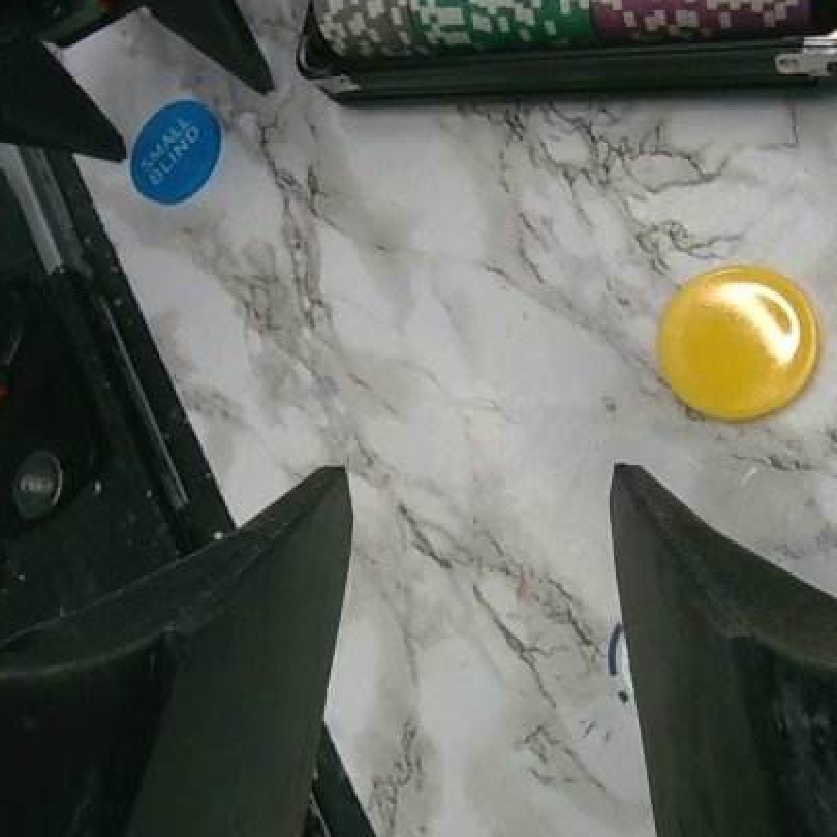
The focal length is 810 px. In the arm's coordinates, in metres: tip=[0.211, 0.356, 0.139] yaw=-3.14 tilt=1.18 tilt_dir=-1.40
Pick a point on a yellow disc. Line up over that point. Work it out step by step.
Yellow disc: at (738, 333)
Spot straight below the gripper: (639, 534)
Offset right in the image ≈ 0.037 m
Offset up in the image ≈ 0.061 m
Image right, in the arm's axes = (cos(yaw), sin(yaw)) = (cos(-3.14), sin(-3.14)) = (-1.000, -0.002)
Image up, in the arm's axes = (-sin(yaw), cos(yaw)) = (0.002, -1.000)
Move = offset right × image right + offset up × image up = 0.037 × (-1.000, -0.002) + 0.061 × (0.002, -1.000) = (-0.037, -0.061) m
New position = tip + move = (0.211, 0.356) + (-0.037, -0.061) = (0.174, 0.295) m
Distance to move = √((-0.037)² + (-0.061)²) = 0.071 m
Lined up before the move (within 0.02 m)? 0.071 ≥ 0.02, so no
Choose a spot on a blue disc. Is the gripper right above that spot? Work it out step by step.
Blue disc: at (178, 147)
Spot straight below the gripper: (639, 534)
Offset right in the image ≈ -0.207 m
Offset up in the image ≈ 0.185 m
Image right, in the arm's axes = (cos(yaw), sin(yaw)) = (cos(-3.14), sin(-3.14)) = (-1.000, -0.002)
Image up, in the arm's axes = (-sin(yaw), cos(yaw)) = (0.002, -1.000)
Move = offset right × image right + offset up × image up = -0.207 × (-1.000, -0.002) + 0.185 × (0.002, -1.000) = (0.207, -0.185) m
New position = tip + move = (0.211, 0.356) + (0.207, -0.185) = (0.418, 0.171) m
Distance to move = √(0.207² + (-0.185)²) = 0.278 m
Lined up (within 0.02 m)? 0.278 ≥ 0.02, so no
